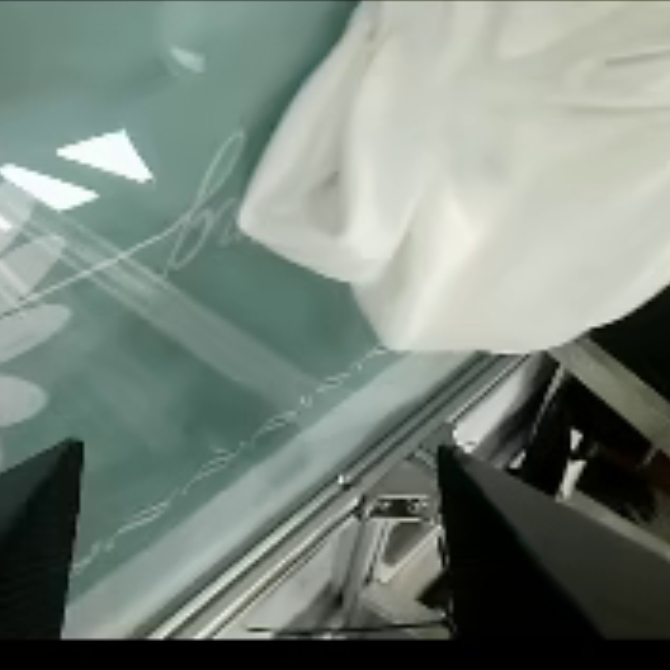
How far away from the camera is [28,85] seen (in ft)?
0.637

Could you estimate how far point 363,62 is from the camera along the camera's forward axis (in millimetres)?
281

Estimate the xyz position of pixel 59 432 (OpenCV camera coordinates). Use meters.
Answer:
(-0.078, 0.028, 0.255)

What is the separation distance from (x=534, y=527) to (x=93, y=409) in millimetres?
192

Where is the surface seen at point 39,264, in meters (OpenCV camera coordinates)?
(-0.072, -0.017, 0.219)

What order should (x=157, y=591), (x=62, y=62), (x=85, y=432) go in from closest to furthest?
(x=62, y=62), (x=85, y=432), (x=157, y=591)

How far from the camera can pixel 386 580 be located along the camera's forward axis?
0.546 metres

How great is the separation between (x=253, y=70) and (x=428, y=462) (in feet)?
0.872

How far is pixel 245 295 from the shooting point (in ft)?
0.985

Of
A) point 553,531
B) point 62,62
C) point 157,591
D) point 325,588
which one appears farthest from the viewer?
point 325,588

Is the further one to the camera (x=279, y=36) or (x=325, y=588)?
(x=325, y=588)

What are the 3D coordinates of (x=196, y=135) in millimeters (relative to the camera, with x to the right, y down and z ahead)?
(-37, -54, 244)

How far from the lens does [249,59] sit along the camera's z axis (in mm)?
248

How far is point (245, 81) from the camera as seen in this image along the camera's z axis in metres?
0.250

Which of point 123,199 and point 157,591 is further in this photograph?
point 157,591

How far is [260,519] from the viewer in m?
0.400

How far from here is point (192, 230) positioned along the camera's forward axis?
260 mm

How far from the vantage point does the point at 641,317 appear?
0.650 meters

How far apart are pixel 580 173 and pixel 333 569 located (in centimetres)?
27.5

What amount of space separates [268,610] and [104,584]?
0.511 ft

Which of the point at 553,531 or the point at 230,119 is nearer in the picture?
the point at 553,531

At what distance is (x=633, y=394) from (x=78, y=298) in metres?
0.398

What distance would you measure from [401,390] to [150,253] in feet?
0.751
